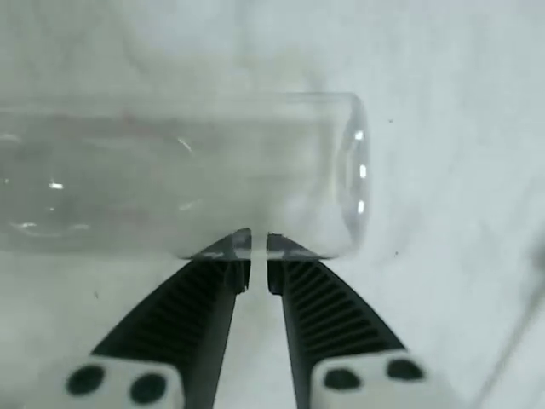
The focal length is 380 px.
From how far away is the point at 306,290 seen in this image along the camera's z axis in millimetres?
108

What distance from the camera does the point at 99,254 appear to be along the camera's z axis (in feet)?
0.436

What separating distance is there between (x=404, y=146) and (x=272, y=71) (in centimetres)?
4.6

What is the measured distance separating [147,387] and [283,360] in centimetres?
8.3

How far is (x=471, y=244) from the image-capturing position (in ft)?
0.430

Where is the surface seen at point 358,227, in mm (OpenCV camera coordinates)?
(26, 8, 129)

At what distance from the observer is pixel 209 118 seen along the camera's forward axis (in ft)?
0.382

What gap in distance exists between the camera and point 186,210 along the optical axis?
0.416 feet

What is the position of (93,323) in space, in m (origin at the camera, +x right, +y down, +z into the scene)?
(-0.068, 0.043, 0.141)

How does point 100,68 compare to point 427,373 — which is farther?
point 100,68

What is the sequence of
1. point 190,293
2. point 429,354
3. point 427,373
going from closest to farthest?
point 427,373 → point 190,293 → point 429,354

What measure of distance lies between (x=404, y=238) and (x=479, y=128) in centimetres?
4.1

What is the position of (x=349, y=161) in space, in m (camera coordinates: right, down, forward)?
(0.022, -0.014, 0.122)

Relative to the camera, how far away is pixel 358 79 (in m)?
0.113

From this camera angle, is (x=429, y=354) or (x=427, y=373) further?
(x=429, y=354)

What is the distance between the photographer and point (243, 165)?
12.2 cm

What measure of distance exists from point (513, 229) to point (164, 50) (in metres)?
0.125

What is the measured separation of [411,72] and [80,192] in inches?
4.29

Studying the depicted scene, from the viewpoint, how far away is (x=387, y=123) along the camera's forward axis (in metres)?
0.117

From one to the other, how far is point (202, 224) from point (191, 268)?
1.8cm

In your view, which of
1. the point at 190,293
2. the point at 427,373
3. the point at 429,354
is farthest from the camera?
the point at 429,354

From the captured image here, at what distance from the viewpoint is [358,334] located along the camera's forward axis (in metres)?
0.090
